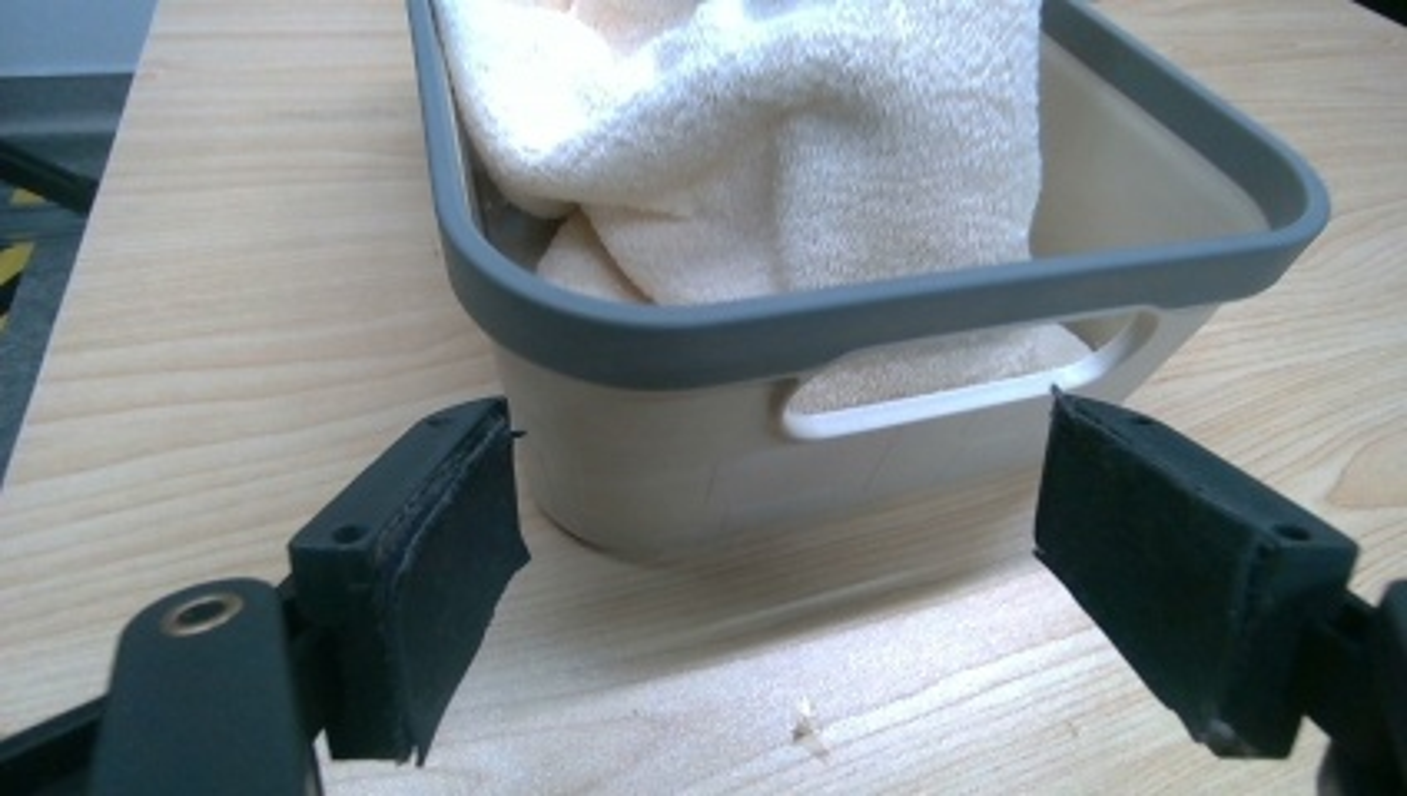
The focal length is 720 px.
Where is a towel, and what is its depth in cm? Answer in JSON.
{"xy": [768, 147], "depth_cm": 15.3}
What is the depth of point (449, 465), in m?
0.08
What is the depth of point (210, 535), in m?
0.17
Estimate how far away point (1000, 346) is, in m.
0.17
